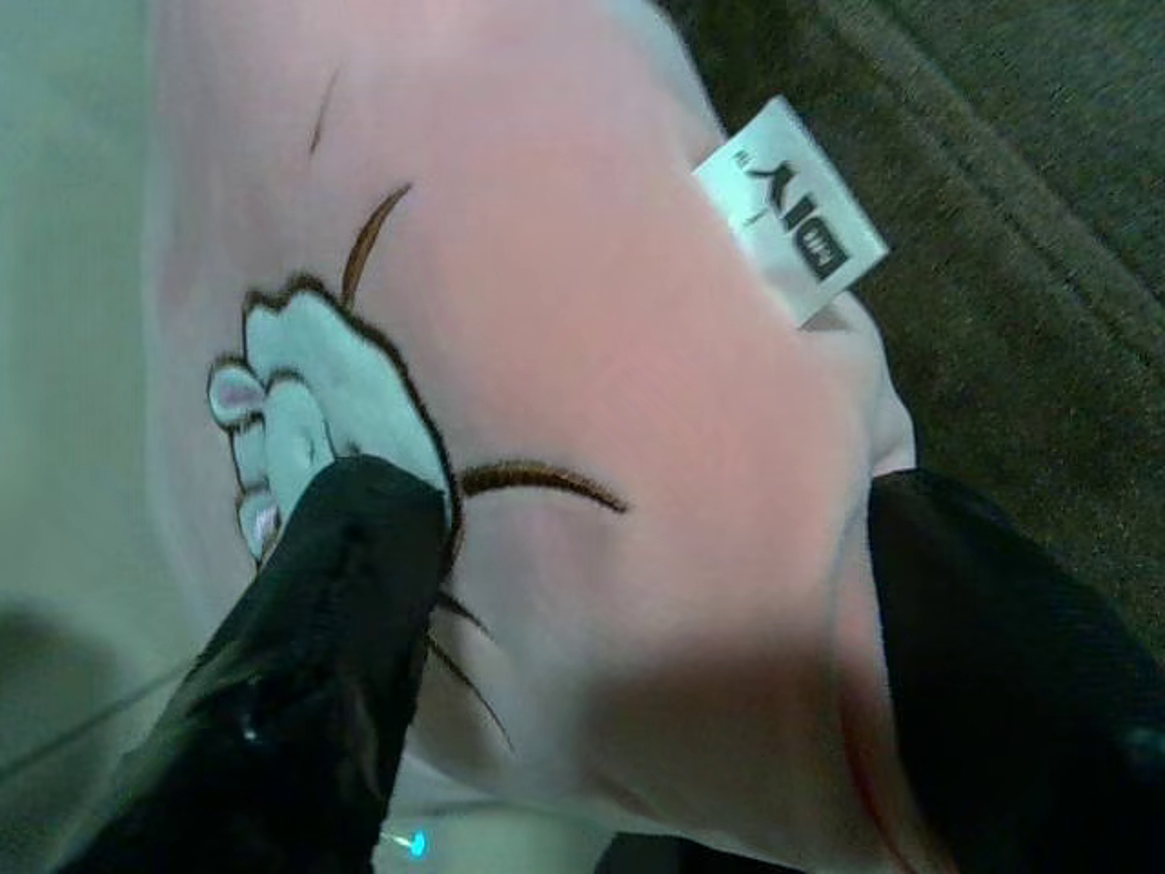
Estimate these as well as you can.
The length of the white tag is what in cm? About 2.3 centimeters, I think.
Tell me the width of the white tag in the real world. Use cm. Approximately 1.3 centimeters.
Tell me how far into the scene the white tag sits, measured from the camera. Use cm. I'd say 8.8 centimeters.
